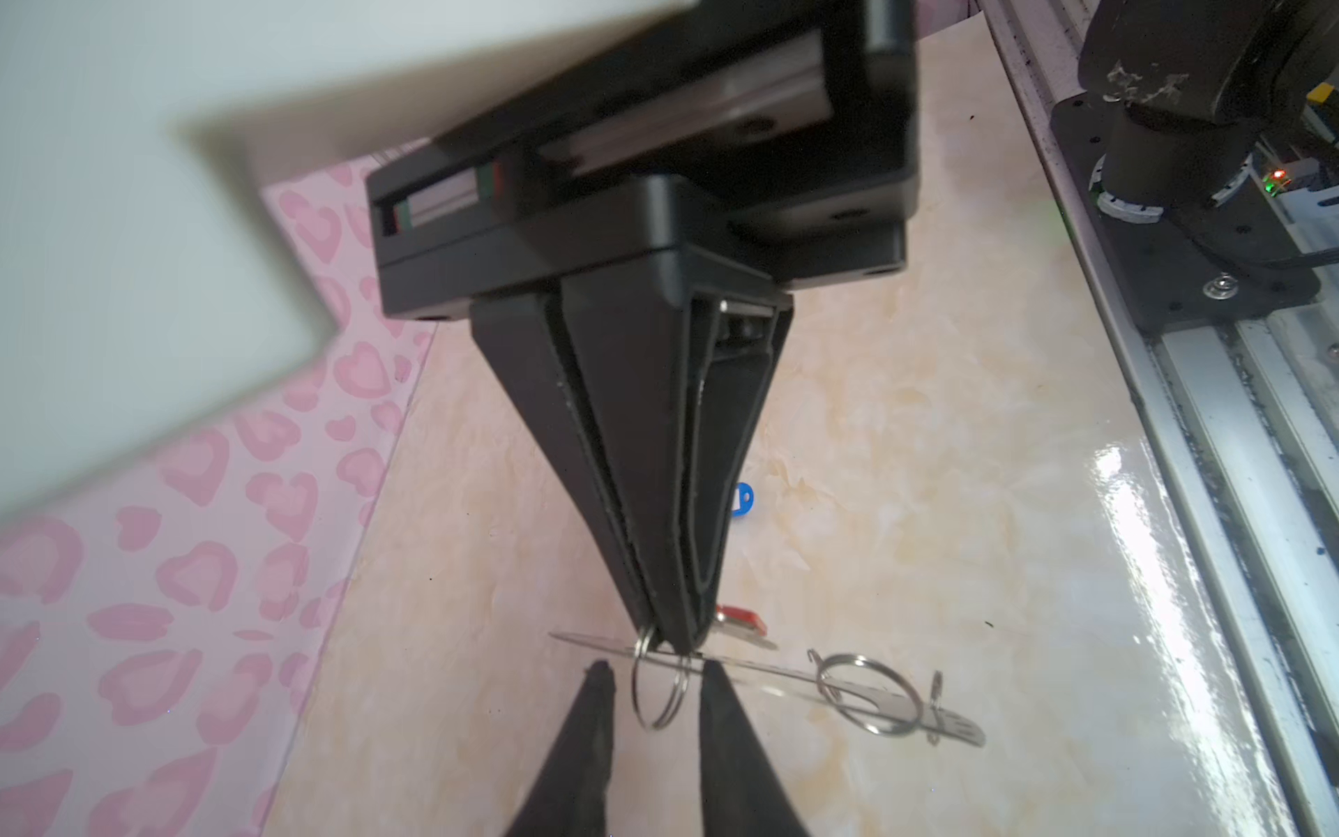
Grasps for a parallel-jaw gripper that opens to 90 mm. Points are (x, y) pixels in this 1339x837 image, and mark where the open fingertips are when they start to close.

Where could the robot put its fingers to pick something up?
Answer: [[850, 749], [870, 637]]

